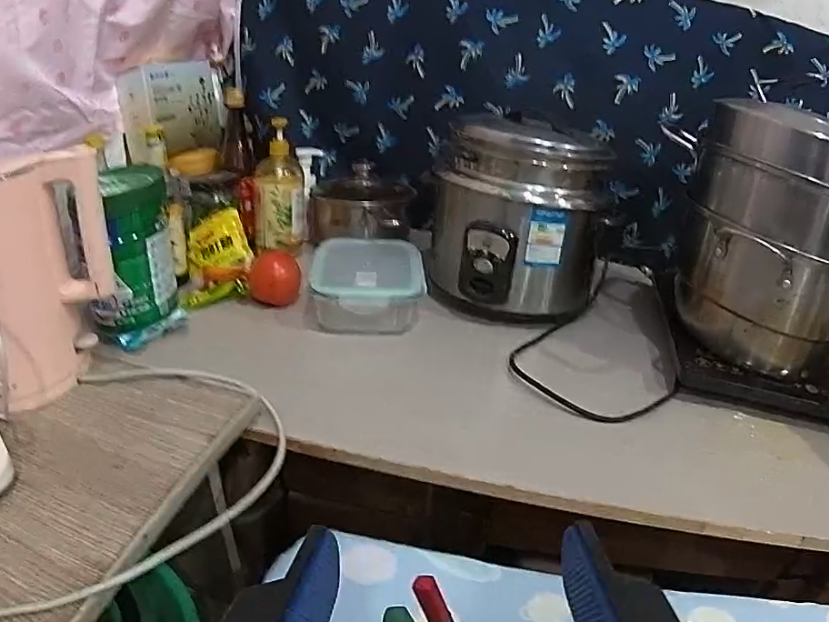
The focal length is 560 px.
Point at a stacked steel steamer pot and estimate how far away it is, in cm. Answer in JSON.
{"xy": [783, 235], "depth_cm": 53.5}
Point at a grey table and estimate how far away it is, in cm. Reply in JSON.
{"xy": [446, 397], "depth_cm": 60.8}
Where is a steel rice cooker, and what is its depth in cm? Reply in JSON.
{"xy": [520, 225], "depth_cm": 68.0}
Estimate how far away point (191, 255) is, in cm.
78.5
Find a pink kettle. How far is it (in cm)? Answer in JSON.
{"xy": [23, 279], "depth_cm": 41.3}
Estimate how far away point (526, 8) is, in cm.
76.4
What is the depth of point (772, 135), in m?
0.501
